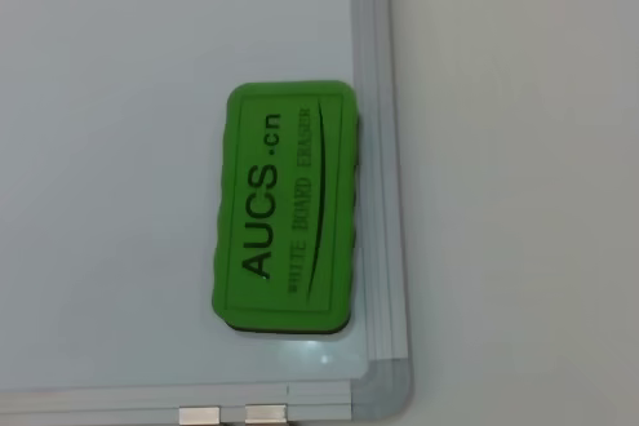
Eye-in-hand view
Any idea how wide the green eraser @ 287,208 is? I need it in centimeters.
Best guess: 5.6 centimeters.
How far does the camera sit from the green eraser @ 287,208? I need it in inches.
Approximately 13.0 inches.
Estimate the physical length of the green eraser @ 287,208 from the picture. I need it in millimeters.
109 millimeters end to end.
